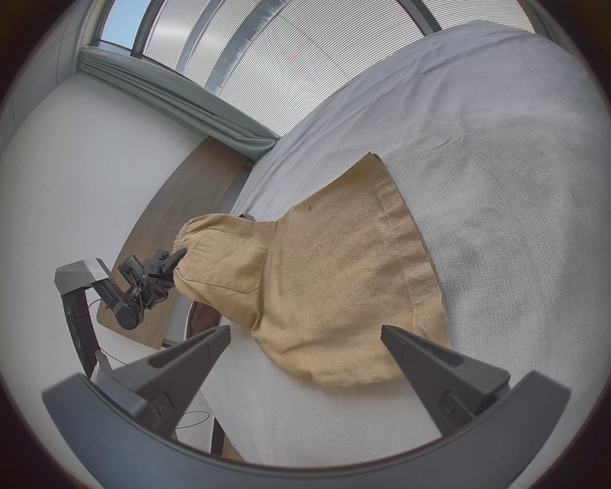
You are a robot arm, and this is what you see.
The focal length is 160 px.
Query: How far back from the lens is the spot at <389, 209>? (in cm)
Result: about 16.4 centimetres
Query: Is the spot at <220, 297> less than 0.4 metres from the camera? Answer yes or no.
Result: yes
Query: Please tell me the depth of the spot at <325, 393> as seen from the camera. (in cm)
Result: about 12.5 centimetres
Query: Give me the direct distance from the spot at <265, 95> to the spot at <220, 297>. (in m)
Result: about 1.288 metres
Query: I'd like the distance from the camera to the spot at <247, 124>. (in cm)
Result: about 101.3 centimetres
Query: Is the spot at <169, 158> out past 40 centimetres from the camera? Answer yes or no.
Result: yes
